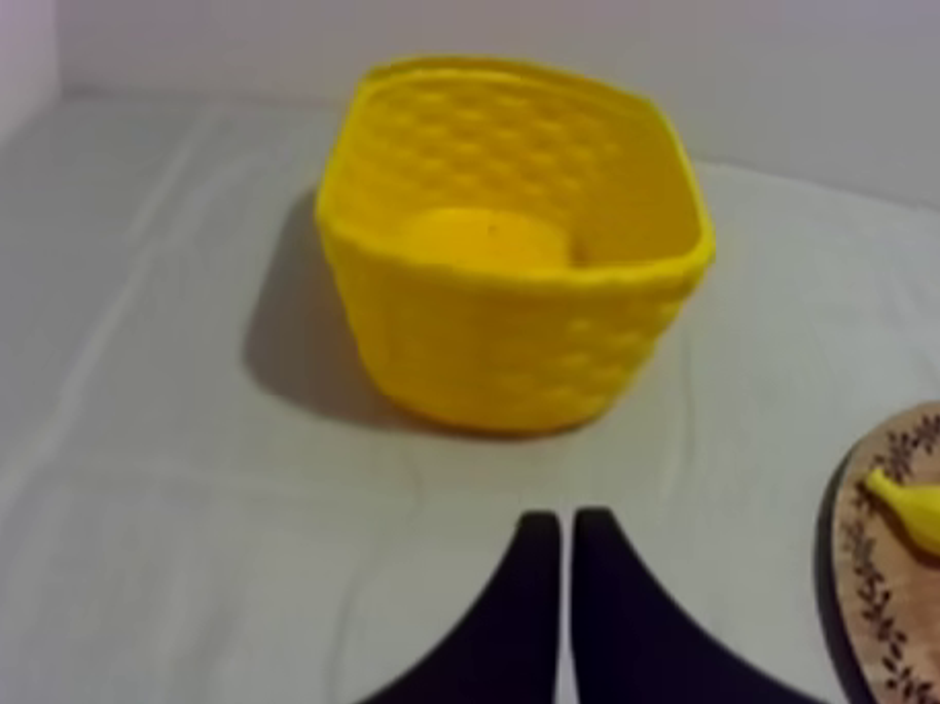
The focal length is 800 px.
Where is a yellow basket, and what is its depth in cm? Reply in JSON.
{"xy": [515, 221], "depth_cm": 54.6}
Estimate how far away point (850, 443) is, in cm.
46.5
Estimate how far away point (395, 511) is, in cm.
37.2
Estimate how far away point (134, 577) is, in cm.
31.5
